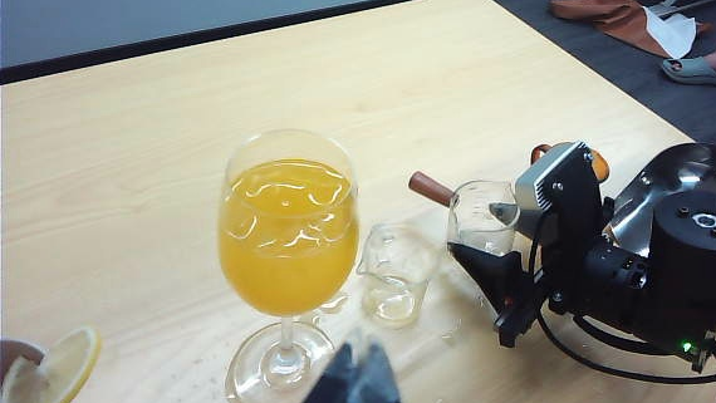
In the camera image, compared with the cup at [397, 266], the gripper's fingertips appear lower.
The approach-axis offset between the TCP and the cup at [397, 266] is 31.6 cm.
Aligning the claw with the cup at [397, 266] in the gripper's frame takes 0.7 cm to the left and 25.9 cm down.
